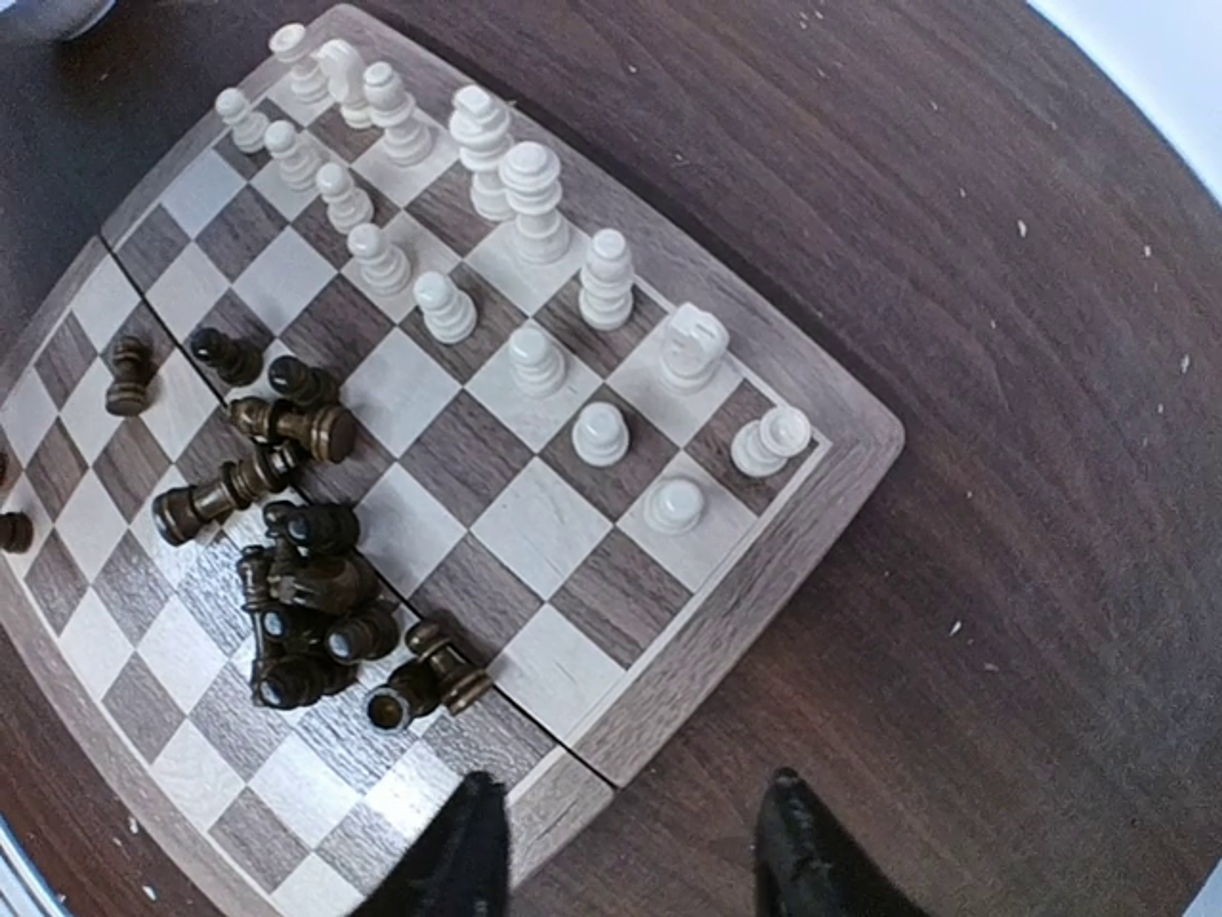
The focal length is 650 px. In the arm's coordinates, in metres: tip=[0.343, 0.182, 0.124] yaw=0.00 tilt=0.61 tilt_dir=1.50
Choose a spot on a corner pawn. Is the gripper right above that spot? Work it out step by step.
Corner pawn: at (770, 440)
Where the gripper would land: (615, 701)
Gap right in the image ≈ 0.039 m
Gap up in the image ≈ 0.069 m
Image right, in the arm's axes = (cos(yaw), sin(yaw)) = (cos(0.00), sin(0.00)) = (1.000, 0.000)
Image up, in the arm's axes = (-sin(yaw), cos(yaw)) = (0.000, 1.000)
Move = gap right × image right + gap up × image up = 0.039 × (1.000, 0.000) + 0.069 × (0.000, 1.000) = (0.039, 0.069) m
New position = tip + move = (0.343, 0.182) + (0.039, 0.069) = (0.382, 0.251) m
Length of the move = √(0.039² + 0.069²) = 0.079 m
Lined up (within 0.02 m)? 0.079 ≥ 0.02, so no
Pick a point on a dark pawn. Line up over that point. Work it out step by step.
Dark pawn: at (235, 362)
Where the gripper would land: (615, 701)
Gap right in the image ≈ -0.118 m
Gap up in the image ≈ 0.099 m
Image right, in the arm's axes = (cos(yaw), sin(yaw)) = (cos(0.00), sin(0.00)) = (1.000, 0.000)
Image up, in the arm's axes = (-sin(yaw), cos(yaw)) = (0.000, 1.000)
Move = gap right × image right + gap up × image up = -0.118 × (1.000, 0.000) + 0.099 × (0.000, 1.000) = (-0.118, 0.099) m
New position = tip + move = (0.343, 0.182) + (-0.118, 0.099) = (0.225, 0.281) m
Length of the move = √((-0.118)² + 0.099²) = 0.154 m
Already lined up (within 0.02 m)? 0.154 ≥ 0.02, so no
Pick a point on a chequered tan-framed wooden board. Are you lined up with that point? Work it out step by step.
Chequered tan-framed wooden board: at (604, 625)
Where the gripper would land: (615, 701)
Gap right in the image ≈ -0.003 m
Gap up in the image ≈ 0.022 m
Image right, in the arm's axes = (cos(yaw), sin(yaw)) = (cos(0.00), sin(0.00)) = (1.000, 0.000)
Image up, in the arm's axes = (-sin(yaw), cos(yaw)) = (0.000, 1.000)
Move = gap right × image right + gap up × image up = -0.003 × (1.000, 0.000) + 0.022 × (0.000, 1.000) = (-0.003, 0.022) m
New position = tip + move = (0.343, 0.182) + (-0.003, 0.022) = (0.340, 0.204) m
Length of the move = √((-0.003)² + 0.022²) = 0.022 m
Lined up (within 0.02 m)? 0.022 ≥ 0.02, so no
